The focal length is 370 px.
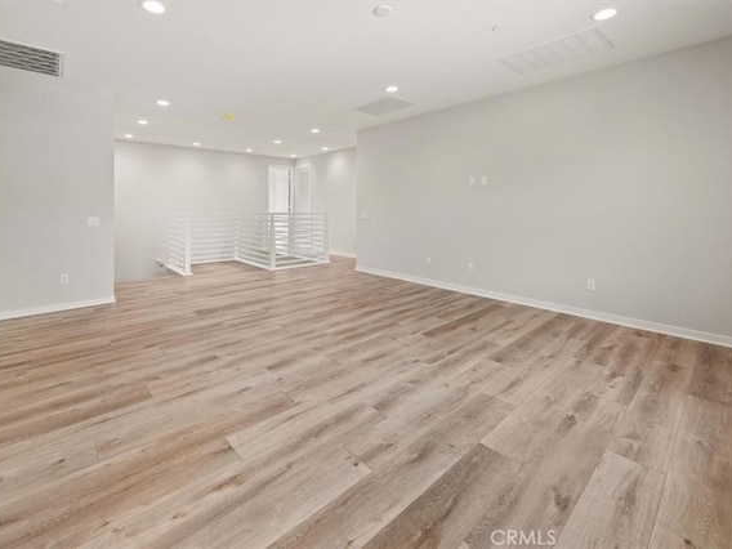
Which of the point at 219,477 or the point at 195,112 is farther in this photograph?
the point at 195,112

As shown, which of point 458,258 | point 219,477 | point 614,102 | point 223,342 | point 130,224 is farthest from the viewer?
point 130,224

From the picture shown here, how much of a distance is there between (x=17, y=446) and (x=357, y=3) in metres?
3.51

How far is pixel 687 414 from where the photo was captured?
2271 millimetres

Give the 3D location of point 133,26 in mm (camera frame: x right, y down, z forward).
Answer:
(-1984, -2111, 3064)

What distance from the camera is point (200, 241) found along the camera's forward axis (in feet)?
30.8

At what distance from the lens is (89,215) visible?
4481 millimetres

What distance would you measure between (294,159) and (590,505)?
1086 centimetres

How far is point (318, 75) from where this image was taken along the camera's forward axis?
4.20m

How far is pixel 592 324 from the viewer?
4.09 metres

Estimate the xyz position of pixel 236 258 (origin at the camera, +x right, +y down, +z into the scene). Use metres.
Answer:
(-3.14, -0.39, 8.76)

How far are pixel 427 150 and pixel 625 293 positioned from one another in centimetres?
349

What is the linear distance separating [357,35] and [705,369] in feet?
13.1

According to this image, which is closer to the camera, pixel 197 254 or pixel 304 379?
pixel 304 379

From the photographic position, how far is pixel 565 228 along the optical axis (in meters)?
4.50

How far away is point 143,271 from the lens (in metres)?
8.75

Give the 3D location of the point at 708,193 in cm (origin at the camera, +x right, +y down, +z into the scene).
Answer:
(325, -76, 354)

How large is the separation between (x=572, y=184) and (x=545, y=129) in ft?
2.60

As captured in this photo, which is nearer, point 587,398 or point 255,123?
point 587,398

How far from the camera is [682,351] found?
333 cm

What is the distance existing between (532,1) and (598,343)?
9.66 ft

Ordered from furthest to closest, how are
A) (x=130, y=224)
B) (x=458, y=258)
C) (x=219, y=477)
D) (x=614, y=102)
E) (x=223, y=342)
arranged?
1. (x=130, y=224)
2. (x=458, y=258)
3. (x=614, y=102)
4. (x=223, y=342)
5. (x=219, y=477)

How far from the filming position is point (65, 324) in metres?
3.80
